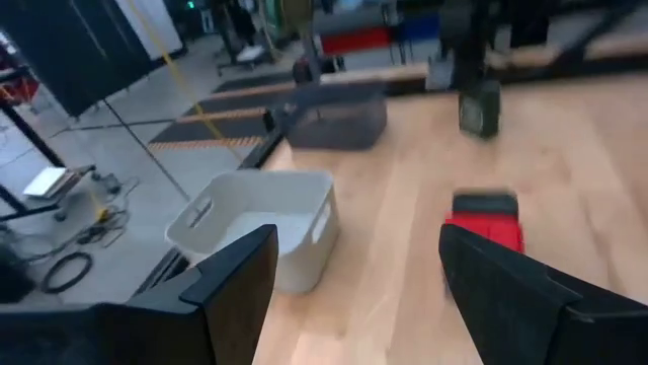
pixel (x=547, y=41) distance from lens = 2.7 feet
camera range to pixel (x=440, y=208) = 1.4 feet
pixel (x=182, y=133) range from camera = 10.9 feet
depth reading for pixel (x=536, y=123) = 1.7 feet
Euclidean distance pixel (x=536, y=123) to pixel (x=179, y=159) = 9.3 feet
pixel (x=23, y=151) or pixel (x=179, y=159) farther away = pixel (x=23, y=151)
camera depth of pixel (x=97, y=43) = 15.1 feet
